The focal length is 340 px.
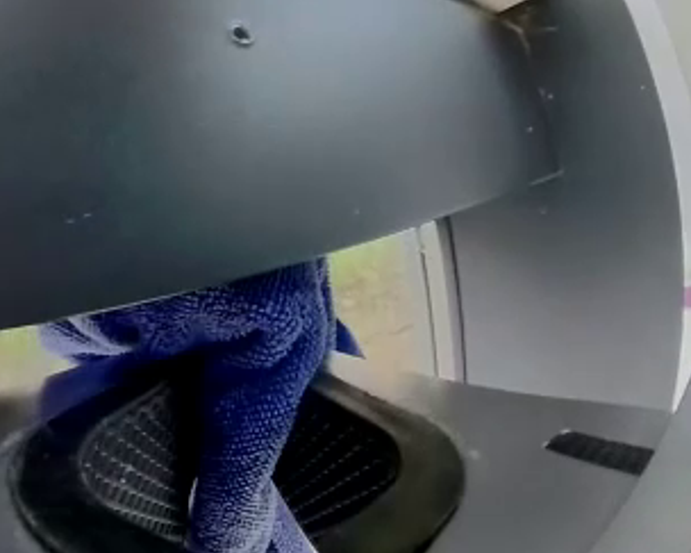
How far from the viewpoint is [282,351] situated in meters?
0.09

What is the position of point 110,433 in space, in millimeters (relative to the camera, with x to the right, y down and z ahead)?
(-43, 35, 58)

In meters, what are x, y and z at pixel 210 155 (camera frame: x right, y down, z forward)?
(-0.027, -0.024, 0.064)

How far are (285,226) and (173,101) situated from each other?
0.125 feet

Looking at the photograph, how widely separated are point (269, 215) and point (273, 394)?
44 mm

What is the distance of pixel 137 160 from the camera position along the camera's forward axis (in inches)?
2.13

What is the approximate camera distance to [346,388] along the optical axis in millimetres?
86

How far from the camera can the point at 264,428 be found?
0.09 m

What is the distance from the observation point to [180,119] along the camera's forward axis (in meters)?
0.06

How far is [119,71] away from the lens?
1.86 inches

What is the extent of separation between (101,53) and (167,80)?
0.049 ft

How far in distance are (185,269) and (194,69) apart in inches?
1.70

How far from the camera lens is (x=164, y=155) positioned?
5.7cm

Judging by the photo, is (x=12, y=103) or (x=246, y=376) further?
(x=246, y=376)

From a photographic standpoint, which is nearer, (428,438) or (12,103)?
(12,103)

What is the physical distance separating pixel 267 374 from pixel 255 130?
0.193ft

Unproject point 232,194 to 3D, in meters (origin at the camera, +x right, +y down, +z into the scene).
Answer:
(-0.023, -0.017, 0.069)

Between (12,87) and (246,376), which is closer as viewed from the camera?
(12,87)

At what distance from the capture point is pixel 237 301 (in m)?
0.08

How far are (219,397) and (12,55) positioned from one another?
0.09 metres

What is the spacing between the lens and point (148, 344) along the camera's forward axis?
79 millimetres
